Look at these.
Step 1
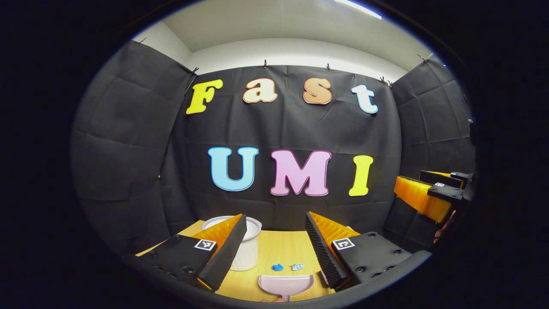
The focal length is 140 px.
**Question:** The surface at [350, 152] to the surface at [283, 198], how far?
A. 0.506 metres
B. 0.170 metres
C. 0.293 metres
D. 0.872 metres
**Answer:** A. 0.506 metres

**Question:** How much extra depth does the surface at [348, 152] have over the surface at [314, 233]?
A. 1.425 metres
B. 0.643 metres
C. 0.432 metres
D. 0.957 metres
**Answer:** B. 0.643 metres

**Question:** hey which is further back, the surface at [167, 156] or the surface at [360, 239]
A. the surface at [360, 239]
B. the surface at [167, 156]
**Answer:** B. the surface at [167, 156]

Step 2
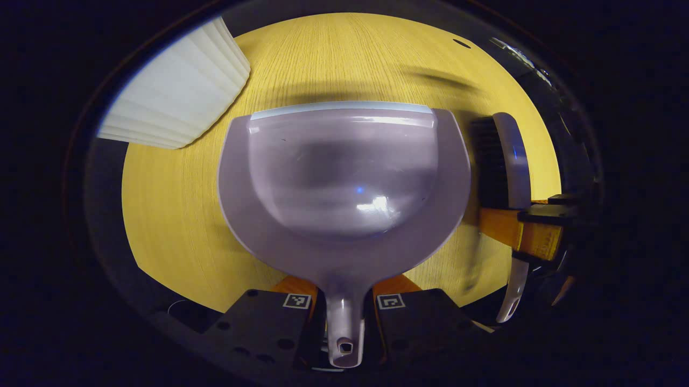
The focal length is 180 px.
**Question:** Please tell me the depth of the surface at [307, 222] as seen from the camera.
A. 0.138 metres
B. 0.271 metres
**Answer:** A. 0.138 metres

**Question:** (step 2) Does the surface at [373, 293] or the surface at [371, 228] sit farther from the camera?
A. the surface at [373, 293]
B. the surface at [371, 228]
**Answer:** B. the surface at [371, 228]

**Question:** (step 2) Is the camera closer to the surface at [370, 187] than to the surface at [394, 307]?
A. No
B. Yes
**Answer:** A. No

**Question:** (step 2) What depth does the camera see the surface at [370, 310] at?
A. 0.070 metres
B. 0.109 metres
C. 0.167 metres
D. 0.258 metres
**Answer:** A. 0.070 metres

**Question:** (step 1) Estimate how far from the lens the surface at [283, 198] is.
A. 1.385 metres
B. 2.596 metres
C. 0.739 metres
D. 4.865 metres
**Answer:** C. 0.739 metres

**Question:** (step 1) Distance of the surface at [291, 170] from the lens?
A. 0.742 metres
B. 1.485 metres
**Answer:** A. 0.742 metres

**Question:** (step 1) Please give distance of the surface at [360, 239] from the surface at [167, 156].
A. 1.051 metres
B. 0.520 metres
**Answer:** A. 1.051 metres

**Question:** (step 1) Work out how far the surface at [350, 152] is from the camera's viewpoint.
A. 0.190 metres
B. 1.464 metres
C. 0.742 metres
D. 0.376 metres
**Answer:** C. 0.742 metres

